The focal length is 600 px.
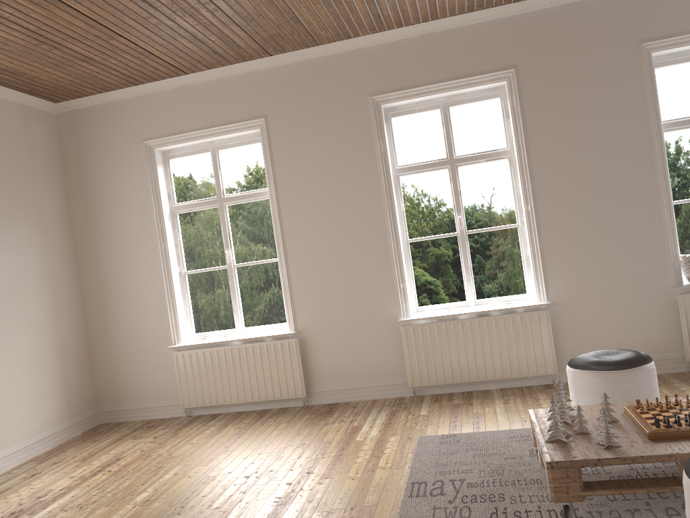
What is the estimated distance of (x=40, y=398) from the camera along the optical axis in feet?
16.6

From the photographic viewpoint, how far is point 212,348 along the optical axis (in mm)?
5438

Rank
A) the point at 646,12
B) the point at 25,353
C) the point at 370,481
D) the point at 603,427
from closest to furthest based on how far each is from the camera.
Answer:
the point at 603,427, the point at 370,481, the point at 646,12, the point at 25,353

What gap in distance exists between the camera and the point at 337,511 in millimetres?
3032

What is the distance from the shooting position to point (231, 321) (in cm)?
570

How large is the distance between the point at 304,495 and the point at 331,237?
246cm

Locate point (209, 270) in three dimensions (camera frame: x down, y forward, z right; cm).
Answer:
(11, 570, -129)

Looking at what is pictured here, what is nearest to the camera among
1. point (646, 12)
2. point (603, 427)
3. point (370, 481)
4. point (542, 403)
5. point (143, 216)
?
point (603, 427)

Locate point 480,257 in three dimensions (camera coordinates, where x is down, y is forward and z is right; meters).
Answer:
(-0.01, 5.20, 1.17)

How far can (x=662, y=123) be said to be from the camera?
4.83 metres

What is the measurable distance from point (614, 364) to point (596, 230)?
1570 mm

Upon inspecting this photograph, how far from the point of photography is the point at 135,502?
355 cm

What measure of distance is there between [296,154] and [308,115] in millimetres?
351

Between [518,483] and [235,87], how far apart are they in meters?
4.02

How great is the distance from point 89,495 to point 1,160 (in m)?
2.91

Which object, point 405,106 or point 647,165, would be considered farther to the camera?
point 405,106

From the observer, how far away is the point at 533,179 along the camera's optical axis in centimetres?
489

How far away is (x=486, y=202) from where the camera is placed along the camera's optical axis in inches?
204

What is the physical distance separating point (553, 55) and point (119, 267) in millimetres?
4283

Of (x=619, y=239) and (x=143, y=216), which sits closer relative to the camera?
(x=619, y=239)

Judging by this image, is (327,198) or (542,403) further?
(327,198)

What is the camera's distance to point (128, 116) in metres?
5.61

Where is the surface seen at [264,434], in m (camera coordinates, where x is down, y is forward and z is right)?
(1.35, 4.62, -0.62)
